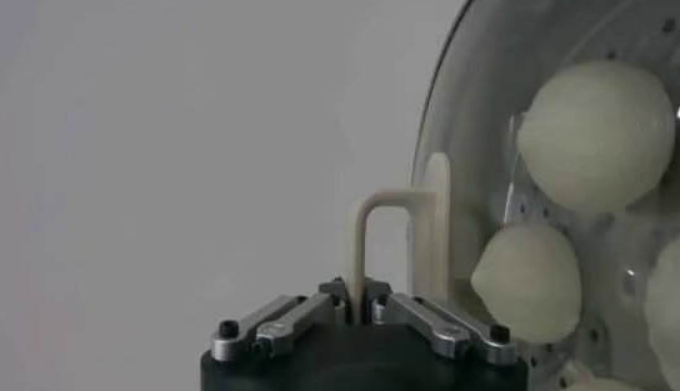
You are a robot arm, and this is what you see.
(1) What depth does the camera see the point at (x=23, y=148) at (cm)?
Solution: around 48.6 cm
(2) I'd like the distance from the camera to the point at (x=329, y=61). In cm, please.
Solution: around 50.3 cm
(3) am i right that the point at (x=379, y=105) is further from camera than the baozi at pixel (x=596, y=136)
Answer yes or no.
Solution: yes
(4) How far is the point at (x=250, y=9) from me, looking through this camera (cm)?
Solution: around 49.4 cm
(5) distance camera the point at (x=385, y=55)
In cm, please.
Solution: around 50.6 cm
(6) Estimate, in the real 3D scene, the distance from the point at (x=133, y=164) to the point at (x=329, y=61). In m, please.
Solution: around 0.270 m
